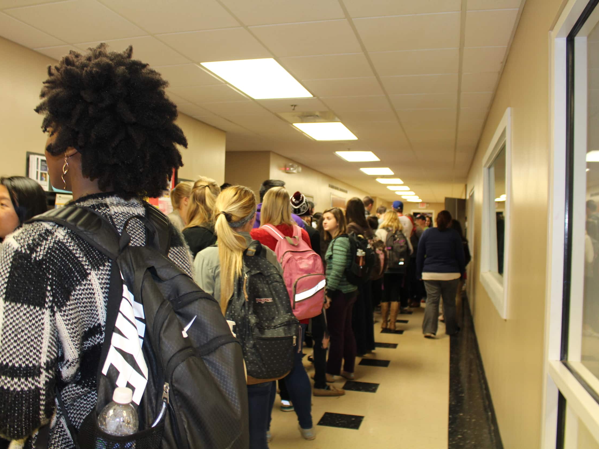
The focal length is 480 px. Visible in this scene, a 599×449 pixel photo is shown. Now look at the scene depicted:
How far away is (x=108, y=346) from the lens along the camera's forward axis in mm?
795

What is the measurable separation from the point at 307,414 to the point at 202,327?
2.14m

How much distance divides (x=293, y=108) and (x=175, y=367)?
186 inches

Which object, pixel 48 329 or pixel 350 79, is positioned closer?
pixel 48 329

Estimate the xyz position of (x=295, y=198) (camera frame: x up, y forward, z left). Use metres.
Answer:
(0.22, 4.04, 0.03)

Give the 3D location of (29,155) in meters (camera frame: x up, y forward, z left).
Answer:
(0.51, 3.48, 1.99)

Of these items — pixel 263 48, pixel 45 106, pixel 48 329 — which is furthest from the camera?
pixel 263 48

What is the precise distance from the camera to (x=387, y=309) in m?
5.94

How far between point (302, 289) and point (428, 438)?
49.2 inches

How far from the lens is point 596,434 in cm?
111

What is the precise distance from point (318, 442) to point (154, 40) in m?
2.83

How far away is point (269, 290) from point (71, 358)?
1.21 m

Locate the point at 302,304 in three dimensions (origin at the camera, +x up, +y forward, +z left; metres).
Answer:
(-0.44, 2.61, -0.02)

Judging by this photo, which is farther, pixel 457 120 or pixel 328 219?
pixel 457 120

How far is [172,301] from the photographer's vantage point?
86 centimetres

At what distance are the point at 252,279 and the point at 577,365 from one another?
1182mm

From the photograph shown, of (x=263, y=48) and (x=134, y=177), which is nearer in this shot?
(x=134, y=177)

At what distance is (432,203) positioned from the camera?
25.6m

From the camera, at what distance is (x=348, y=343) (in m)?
3.84

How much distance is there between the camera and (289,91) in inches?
179

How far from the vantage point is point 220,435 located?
2.59 feet

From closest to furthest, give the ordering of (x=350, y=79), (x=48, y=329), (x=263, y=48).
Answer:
1. (x=48, y=329)
2. (x=263, y=48)
3. (x=350, y=79)

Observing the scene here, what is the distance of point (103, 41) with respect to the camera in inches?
129
